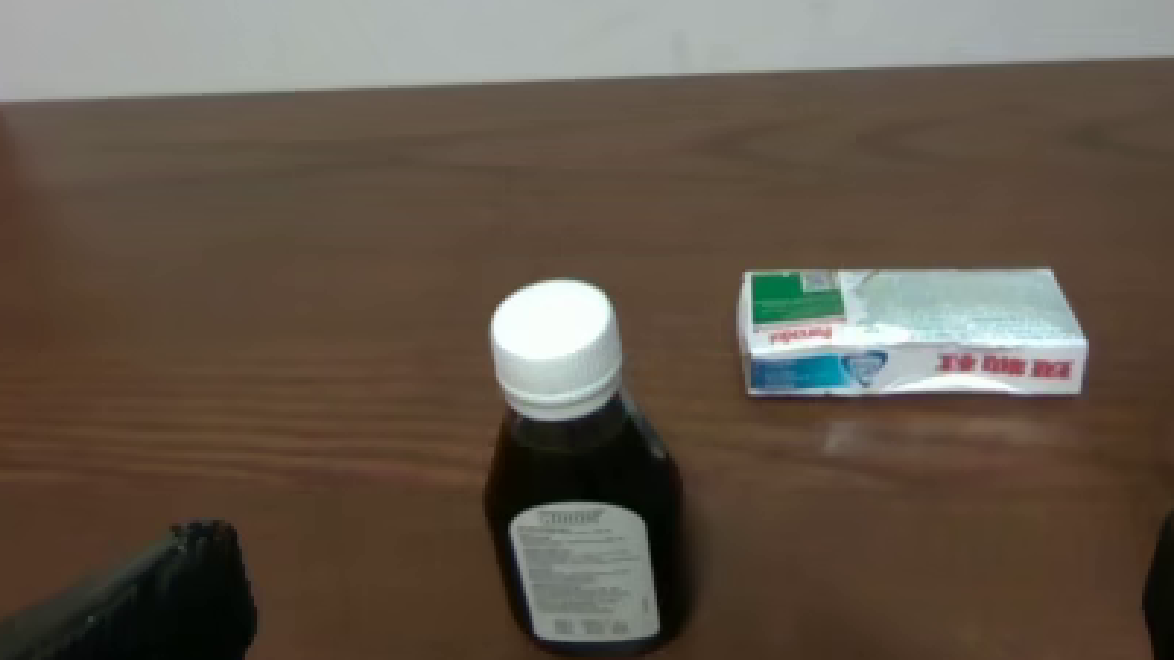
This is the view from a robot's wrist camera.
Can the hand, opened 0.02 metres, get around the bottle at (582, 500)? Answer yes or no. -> no
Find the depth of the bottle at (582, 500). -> approx. 23 centimetres
